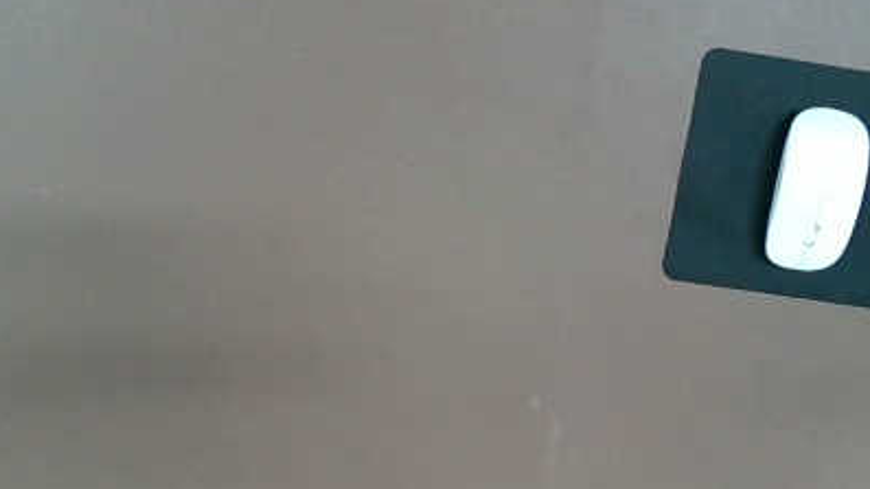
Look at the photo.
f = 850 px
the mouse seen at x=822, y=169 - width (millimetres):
59
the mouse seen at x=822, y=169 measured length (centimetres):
10.9
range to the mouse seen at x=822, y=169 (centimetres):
56.6
